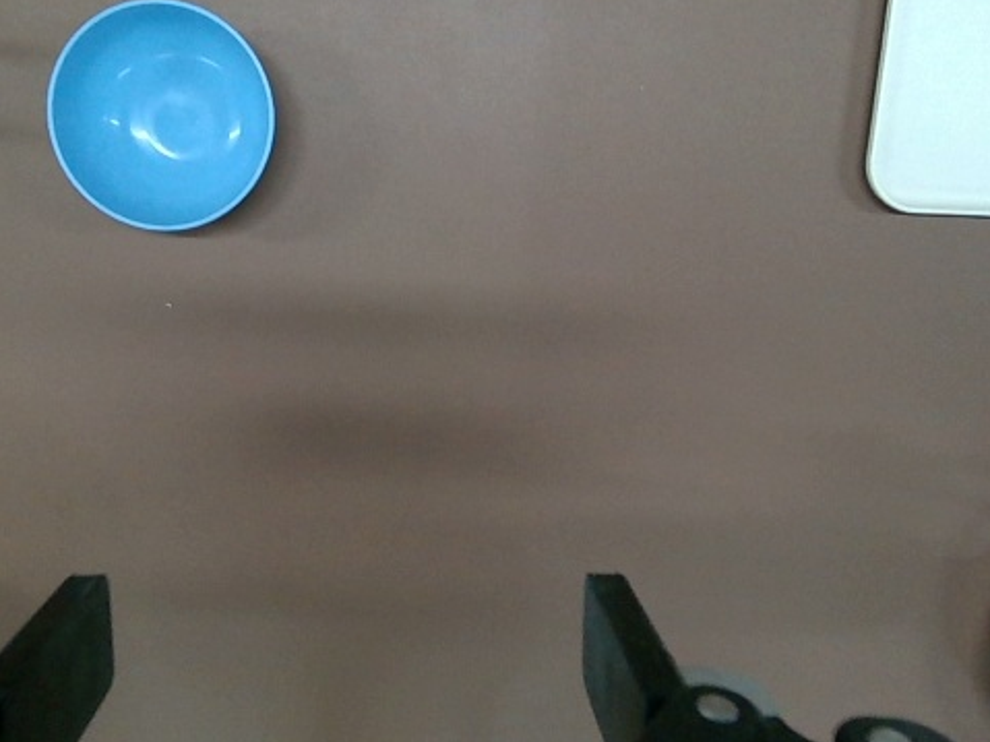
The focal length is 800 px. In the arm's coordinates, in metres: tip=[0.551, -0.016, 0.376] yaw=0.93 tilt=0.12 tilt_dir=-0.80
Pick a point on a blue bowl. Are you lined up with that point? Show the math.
Blue bowl: pixel (158, 104)
Going straight down, the gripper lands at: (397, 263)
Offset right in the image ≈ -0.150 m
Offset up in the image ≈ 0.108 m
Image right, in the arm's axes = (cos(yaw), sin(yaw)) = (cos(0.93), sin(0.93)) = (0.598, 0.802)
Image up, in the arm's axes = (-sin(yaw), cos(yaw)) = (-0.802, 0.598)
Move = offset right · image right + offset up · image up = -0.150 · (0.598, 0.802) + 0.108 · (-0.802, 0.598) = (-0.176, -0.056) m
Goal = tip + move = (0.551, -0.016) + (-0.176, -0.056) = (0.375, -0.072) m
Length of the move = √((-0.176)² + (-0.056)²) = 0.185 m
Lined up (within 0.02 m)? 0.185 ≥ 0.02, so no
